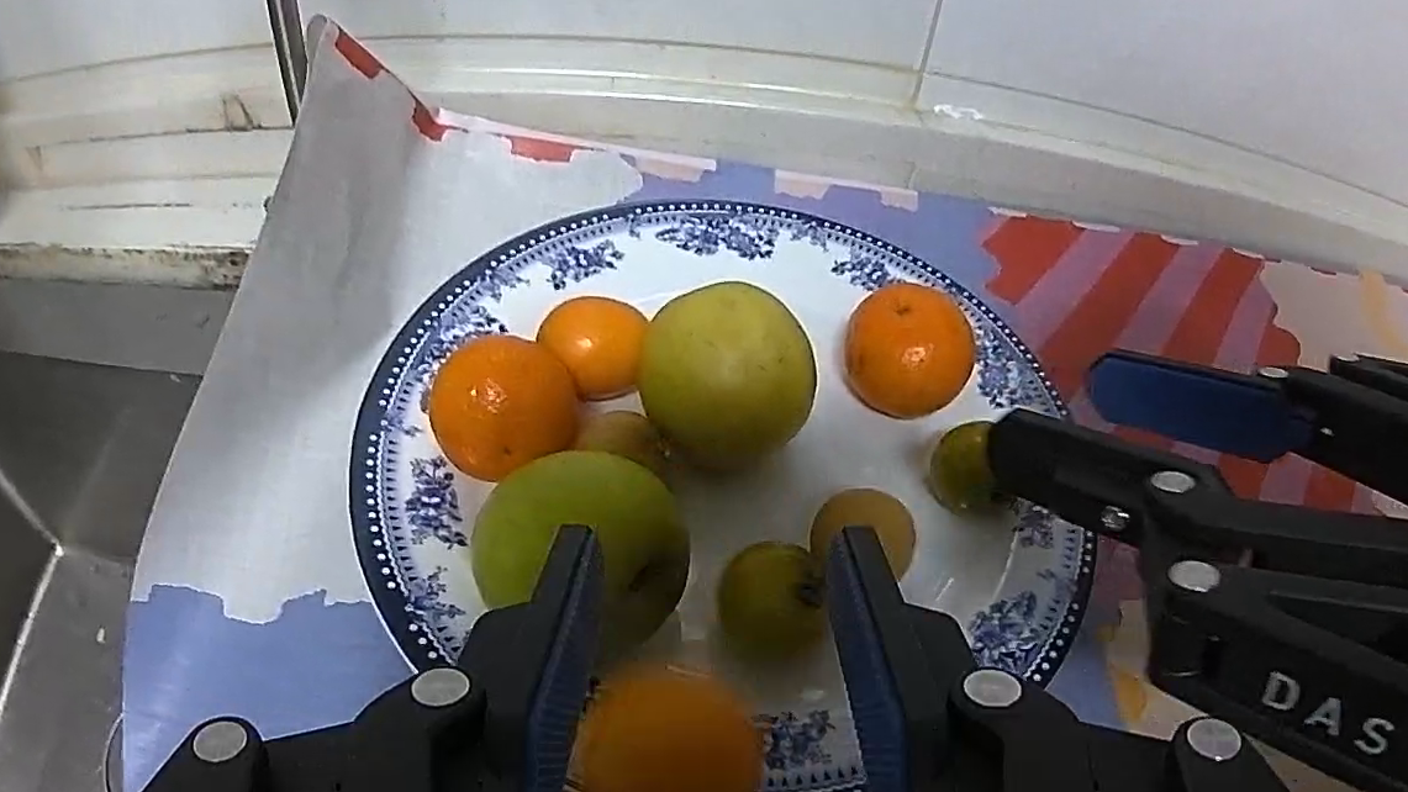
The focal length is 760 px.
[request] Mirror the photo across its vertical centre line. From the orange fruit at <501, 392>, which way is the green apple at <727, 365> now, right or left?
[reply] left
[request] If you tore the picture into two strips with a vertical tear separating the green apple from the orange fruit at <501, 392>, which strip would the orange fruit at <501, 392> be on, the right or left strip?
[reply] left
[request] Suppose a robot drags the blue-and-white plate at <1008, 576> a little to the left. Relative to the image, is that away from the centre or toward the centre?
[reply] toward the centre
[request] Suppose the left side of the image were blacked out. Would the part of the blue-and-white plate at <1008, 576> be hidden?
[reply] no
